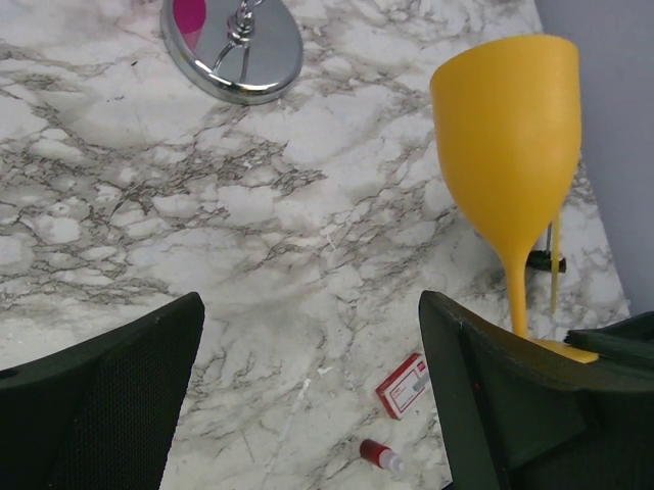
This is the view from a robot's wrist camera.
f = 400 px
Find the distance between the surface at (208,19) and the camera. (in inches) Answer in JSON.
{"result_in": 15.4}

What depth does the camera see the surface at (377,219) at (inches)? Answer in JSON.
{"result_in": 18.7}

Let me check the distance from the surface at (430,438) to the surface at (118,182). (in inches) Answer in JSON.
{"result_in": 16.6}

How far into the scene is the surface at (430,438), counting from the camera (inches)? Answer in JSON.
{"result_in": 18.0}

How far from the camera would you say the surface at (118,182) is (inches)? Answer in JSON.
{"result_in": 13.5}

